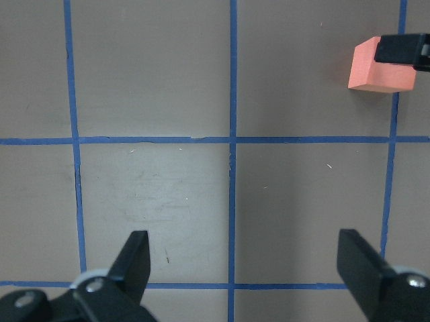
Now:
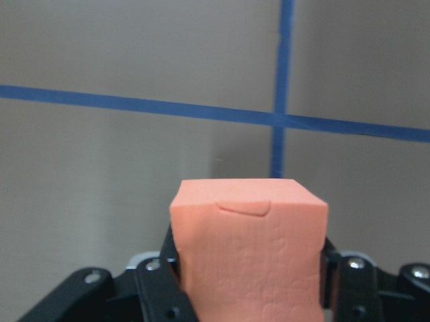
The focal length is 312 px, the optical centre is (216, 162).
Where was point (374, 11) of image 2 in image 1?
out of view
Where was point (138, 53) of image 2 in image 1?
out of view
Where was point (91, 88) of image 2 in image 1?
out of view
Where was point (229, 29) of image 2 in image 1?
out of view
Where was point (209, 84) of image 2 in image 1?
out of view
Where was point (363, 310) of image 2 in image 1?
on the gripper
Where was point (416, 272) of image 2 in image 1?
on the gripper
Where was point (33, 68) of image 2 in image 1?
out of view
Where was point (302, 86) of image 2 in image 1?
out of view
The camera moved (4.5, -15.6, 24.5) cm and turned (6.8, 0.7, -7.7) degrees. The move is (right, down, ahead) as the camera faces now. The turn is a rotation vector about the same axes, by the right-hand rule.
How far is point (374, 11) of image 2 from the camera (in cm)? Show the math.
In image 1: out of view, so can't triangulate
Depth by eye: about 23.6 cm
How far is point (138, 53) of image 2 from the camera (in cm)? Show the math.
In image 1: out of view, so can't triangulate
Depth by eye: about 23.3 cm
